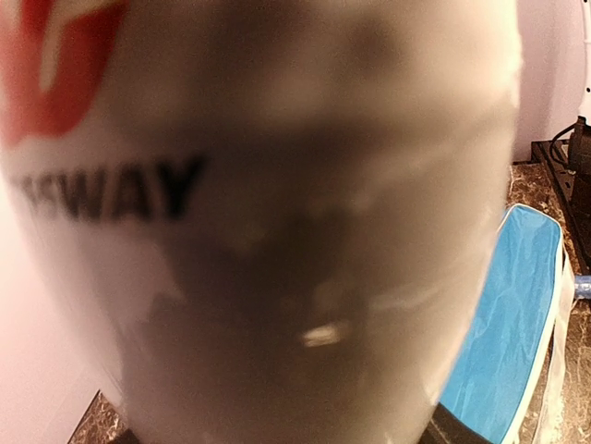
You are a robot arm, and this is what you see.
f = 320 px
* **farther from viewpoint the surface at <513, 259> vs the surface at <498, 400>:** the surface at <513, 259>
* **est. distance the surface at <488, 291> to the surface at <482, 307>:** 2.2 cm
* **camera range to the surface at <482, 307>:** 28.8 cm
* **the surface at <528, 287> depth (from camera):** 27.9 cm
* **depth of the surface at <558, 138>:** 46.5 cm
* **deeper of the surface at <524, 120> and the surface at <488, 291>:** the surface at <524, 120>
